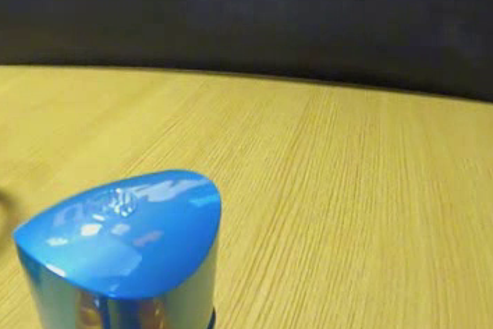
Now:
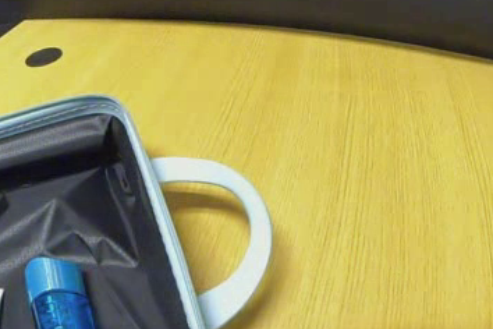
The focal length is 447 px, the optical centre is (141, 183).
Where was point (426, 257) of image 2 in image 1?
hidden
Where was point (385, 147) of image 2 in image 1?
[182, 155]
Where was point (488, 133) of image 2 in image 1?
[330, 143]
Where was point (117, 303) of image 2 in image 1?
out of view
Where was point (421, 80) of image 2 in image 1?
[276, 101]
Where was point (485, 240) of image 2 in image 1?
[255, 243]
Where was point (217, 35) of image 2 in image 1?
[98, 74]
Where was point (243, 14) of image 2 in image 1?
[118, 53]
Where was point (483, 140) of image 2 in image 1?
[319, 149]
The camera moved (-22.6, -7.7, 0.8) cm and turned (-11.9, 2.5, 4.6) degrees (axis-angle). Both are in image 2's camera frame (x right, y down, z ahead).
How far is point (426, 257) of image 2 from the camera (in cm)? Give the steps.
In image 1: hidden, so can't triangulate
Depth by eye ~ 29.8 cm
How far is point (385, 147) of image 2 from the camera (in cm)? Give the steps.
In image 1: (182, 155)
Lens distortion: too large to triangulate
Depth by eye ~ 39.5 cm
